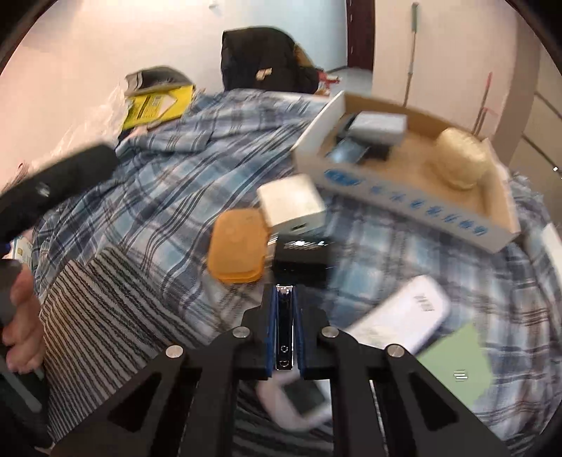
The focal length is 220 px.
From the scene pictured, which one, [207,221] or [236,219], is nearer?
[236,219]

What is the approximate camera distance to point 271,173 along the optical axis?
23.0cm

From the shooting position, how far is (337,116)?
10.77 inches

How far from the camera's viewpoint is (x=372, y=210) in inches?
7.44

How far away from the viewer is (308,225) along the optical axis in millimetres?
178

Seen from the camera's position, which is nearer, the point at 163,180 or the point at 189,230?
the point at 189,230

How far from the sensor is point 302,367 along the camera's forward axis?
0.065 m

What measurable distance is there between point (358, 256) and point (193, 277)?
0.135m

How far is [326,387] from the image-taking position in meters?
0.098

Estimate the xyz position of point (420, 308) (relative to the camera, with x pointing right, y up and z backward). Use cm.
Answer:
(9.9, -5.2, -12.2)

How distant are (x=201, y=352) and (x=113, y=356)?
4.19 inches

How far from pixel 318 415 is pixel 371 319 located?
6.9 cm

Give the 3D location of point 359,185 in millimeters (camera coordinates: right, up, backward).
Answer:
(71, 45, -181)

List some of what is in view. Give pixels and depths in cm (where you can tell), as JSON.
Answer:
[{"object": "carton", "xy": [404, 207], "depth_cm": 17.2}, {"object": "green card", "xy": [456, 359]}, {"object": "nail clipper", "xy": [284, 327], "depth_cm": 10.3}]

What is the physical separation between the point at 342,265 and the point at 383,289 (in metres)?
0.038

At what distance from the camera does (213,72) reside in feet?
4.742

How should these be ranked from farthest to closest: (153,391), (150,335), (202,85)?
(202,85)
(150,335)
(153,391)

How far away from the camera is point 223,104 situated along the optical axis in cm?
36.2
